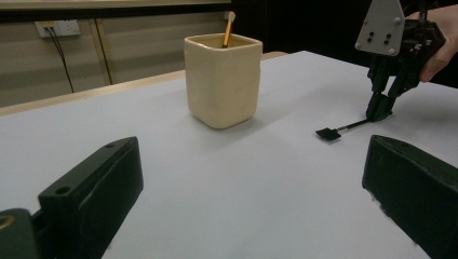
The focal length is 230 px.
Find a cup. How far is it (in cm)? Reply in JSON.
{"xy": [223, 69], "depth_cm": 26.7}
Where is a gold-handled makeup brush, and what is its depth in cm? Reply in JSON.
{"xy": [231, 17], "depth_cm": 32.9}
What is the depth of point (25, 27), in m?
1.051
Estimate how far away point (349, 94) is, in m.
0.436
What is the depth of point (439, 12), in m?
0.280
